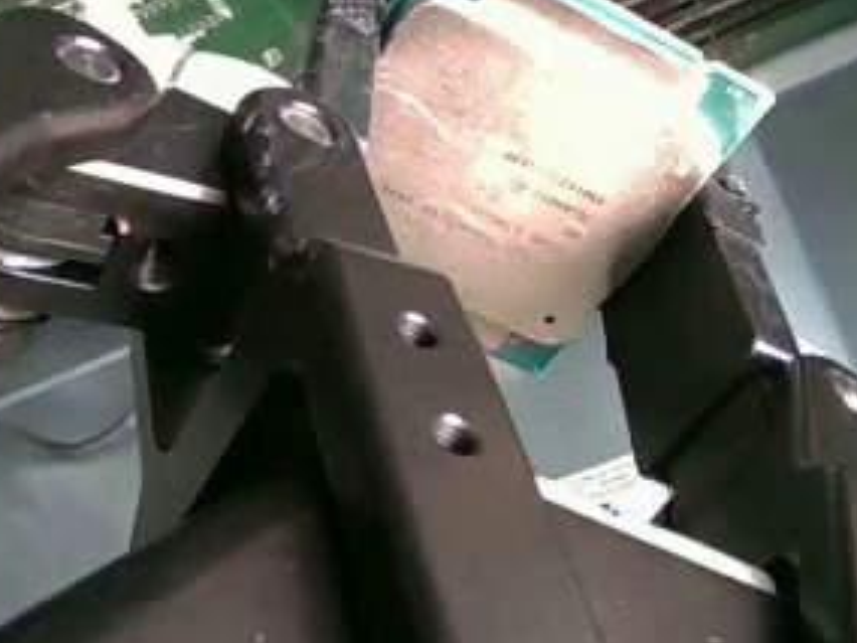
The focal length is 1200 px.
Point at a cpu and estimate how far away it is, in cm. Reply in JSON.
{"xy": [544, 170], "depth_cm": 14.3}
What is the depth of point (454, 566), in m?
0.070
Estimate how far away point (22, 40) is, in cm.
10.4
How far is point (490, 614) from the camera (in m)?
0.068
